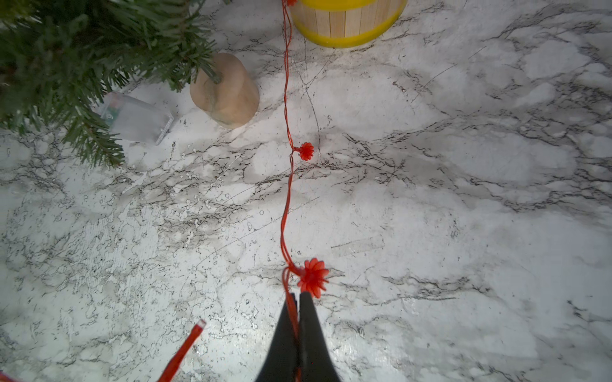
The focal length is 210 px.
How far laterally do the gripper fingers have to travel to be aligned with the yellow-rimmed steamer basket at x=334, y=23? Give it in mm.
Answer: right: 41 mm
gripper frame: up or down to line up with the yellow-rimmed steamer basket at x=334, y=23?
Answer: up
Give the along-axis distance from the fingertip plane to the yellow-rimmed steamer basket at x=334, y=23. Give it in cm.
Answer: ~24.5 cm
